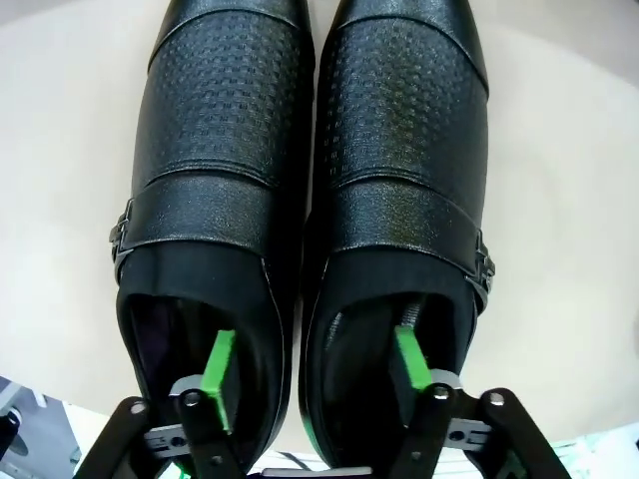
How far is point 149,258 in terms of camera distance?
0.105m

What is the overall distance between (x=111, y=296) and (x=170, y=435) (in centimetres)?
15.6

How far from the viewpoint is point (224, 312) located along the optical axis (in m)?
0.102

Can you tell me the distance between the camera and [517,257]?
206mm

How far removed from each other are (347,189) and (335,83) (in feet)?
0.153

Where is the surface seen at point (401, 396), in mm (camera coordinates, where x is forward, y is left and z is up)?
(105, -26, -48)

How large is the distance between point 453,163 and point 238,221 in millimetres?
80

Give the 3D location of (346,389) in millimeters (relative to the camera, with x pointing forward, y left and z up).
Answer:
(121, -10, -51)

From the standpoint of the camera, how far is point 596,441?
0.426m

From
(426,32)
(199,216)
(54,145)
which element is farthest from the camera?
(54,145)

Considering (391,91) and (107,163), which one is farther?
(107,163)

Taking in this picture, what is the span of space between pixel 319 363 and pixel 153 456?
0.062 meters

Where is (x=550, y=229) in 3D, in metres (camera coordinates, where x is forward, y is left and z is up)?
(0.201, -0.149, 0.010)

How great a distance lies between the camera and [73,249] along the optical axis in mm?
200

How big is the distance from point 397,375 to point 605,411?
32.5cm

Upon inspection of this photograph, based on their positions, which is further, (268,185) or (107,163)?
(107,163)

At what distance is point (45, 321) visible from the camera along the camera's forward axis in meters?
0.215

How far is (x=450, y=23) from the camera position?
0.131 meters

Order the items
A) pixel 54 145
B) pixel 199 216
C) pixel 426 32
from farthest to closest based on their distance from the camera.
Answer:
pixel 54 145 → pixel 426 32 → pixel 199 216

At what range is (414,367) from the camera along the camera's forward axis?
4.06 inches

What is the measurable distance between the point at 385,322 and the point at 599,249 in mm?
201

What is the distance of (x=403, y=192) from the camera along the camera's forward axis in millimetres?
117
